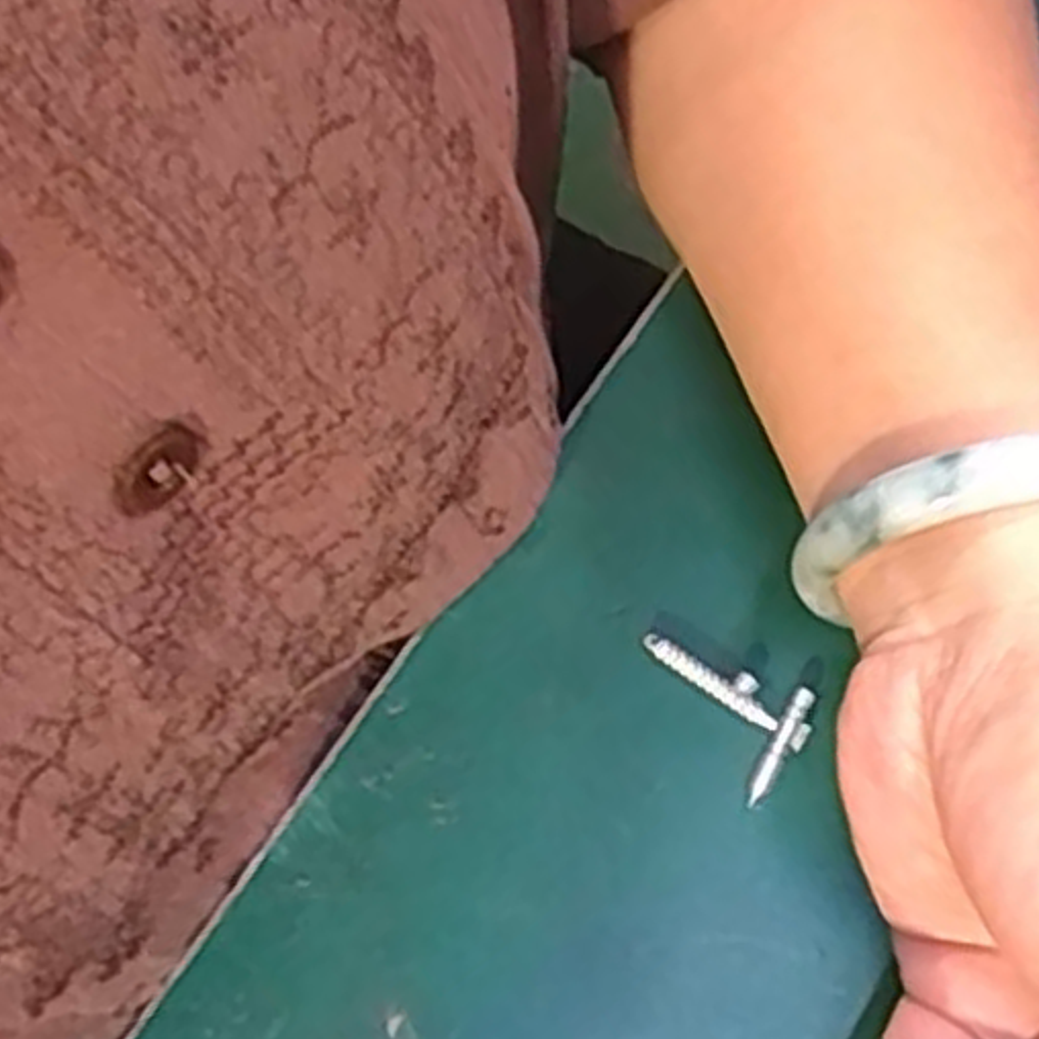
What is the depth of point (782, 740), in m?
0.261
